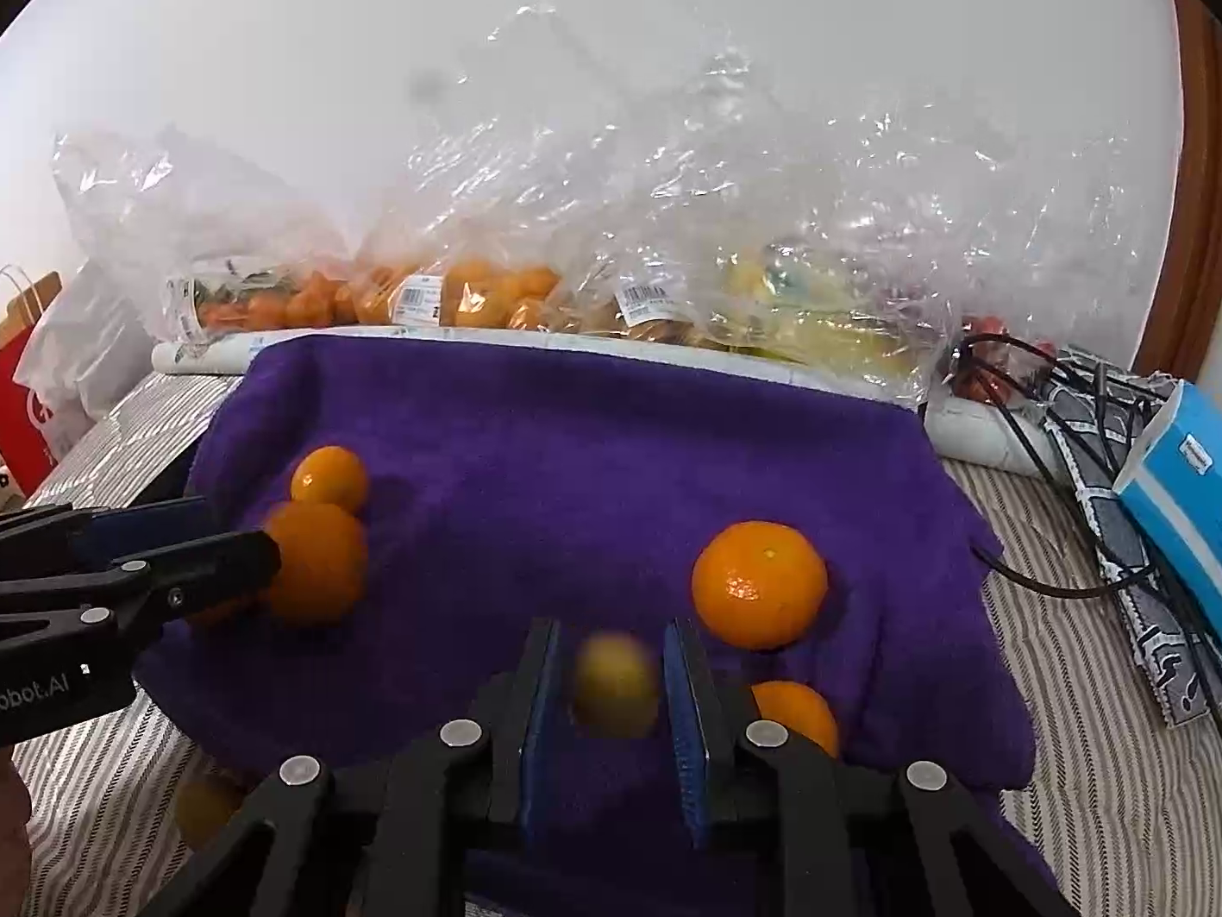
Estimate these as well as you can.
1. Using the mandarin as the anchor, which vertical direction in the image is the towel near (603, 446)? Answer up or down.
Up.
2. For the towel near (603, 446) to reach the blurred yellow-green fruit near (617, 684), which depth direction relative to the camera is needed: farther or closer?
Closer.
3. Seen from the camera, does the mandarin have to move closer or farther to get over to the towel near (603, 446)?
Farther.
